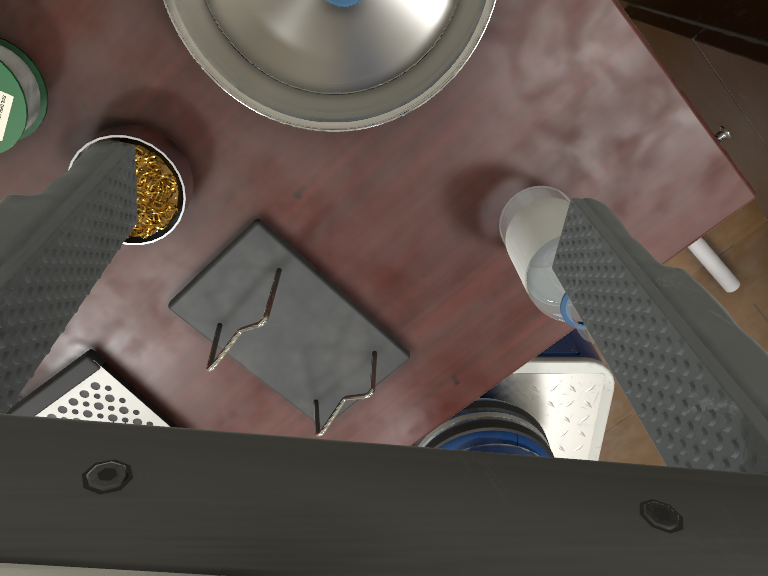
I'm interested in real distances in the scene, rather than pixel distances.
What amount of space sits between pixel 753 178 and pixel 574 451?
47.8 cm

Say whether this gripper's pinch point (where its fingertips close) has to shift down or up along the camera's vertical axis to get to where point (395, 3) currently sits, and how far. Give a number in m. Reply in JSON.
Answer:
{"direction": "up", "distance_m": 0.114}

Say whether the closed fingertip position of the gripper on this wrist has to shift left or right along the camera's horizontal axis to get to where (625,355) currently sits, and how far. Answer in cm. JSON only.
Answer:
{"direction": "right", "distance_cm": 6.4}

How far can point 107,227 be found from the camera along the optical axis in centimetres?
17.4

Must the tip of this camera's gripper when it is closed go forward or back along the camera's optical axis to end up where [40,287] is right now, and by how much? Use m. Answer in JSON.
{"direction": "back", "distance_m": 0.071}

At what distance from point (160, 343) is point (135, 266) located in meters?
0.053

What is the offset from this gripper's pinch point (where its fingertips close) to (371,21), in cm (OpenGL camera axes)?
(0.2, 10.6, -13.3)

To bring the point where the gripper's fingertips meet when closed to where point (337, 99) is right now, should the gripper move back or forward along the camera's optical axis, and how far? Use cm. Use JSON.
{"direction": "forward", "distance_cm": 14.5}

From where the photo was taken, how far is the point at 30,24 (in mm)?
345

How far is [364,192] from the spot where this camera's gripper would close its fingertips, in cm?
18.9

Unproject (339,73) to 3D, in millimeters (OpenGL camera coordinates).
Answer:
(-22, 108, -351)

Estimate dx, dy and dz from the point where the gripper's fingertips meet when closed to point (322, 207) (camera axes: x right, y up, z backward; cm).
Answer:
(-2.6, 2.2, -18.9)

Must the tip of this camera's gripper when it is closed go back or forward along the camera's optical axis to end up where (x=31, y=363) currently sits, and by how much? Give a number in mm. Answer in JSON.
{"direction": "back", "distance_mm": 71}

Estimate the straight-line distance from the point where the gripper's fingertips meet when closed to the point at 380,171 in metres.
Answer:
0.186

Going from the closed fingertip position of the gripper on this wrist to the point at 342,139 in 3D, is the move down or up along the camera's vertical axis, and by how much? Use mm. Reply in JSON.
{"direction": "up", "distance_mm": 57}

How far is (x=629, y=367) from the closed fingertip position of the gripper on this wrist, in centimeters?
9.0

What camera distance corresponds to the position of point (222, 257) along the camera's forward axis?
1.309 feet

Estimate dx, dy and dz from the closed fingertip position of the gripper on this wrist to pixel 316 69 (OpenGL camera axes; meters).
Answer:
(-0.025, 0.086, -0.142)

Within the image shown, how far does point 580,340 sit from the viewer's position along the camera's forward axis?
1064 mm

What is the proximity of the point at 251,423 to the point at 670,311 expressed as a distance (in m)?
0.360
